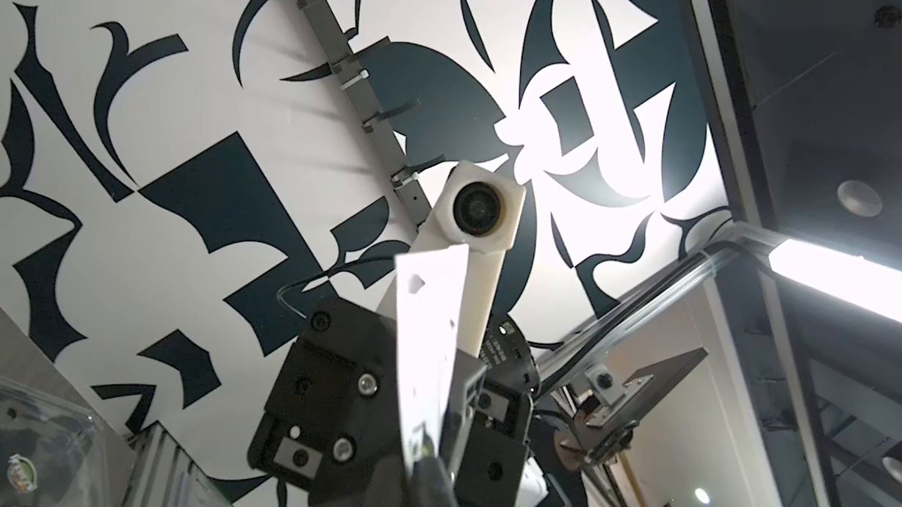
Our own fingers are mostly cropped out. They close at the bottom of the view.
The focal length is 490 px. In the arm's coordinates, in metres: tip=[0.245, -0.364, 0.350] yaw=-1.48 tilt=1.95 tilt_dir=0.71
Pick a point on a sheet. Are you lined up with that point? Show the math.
Sheet: at (427, 348)
Spot straight below the gripper: (400, 487)
Gap right in the picture ≈ -0.017 m, ignoring height (the point only appears right of the landing spot because of the viewpoint)
Gap up in the picture ≈ -0.002 m
Picture right, in the arm's axes = (cos(yaw), sin(yaw)) = (cos(-1.48), sin(-1.48)) = (0.091, -0.996)
Picture up, in the arm's axes = (-sin(yaw), cos(yaw)) = (0.996, 0.091)
Move = gap right · picture right + gap up · picture up = -0.017 · (0.091, -0.996) + (-0.002) · (0.996, 0.091) = (-0.004, 0.017) m
Goal = tip + move = (0.245, -0.364) + (-0.004, 0.017) = (0.241, -0.347) m
Distance to move = √((-0.004)² + 0.017²) = 0.017 m
Lined up (within 0.02 m)? 0.017 < 0.02, so yes
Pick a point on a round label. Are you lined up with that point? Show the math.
Round label: at (24, 474)
Spot straight below the gripper: (400, 487)
Gap right in the picture ≈ -0.097 m
Gap up in the picture ≈ 0.257 m
Picture right, in the arm's axes = (cos(yaw), sin(yaw)) = (cos(-1.48), sin(-1.48)) = (0.091, -0.996)
Picture up, in the arm's axes = (-sin(yaw), cos(yaw)) = (0.996, 0.091)
Move = gap right · picture right + gap up · picture up = -0.097 · (0.091, -0.996) + 0.257 · (0.996, 0.091) = (0.247, 0.120) m
Goal = tip + move = (0.245, -0.364) + (0.247, 0.120) = (0.492, -0.244) m
Distance to move = √(0.247² + 0.120²) = 0.275 m
Lined up (within 0.02 m)? 0.275 ≥ 0.02, so no
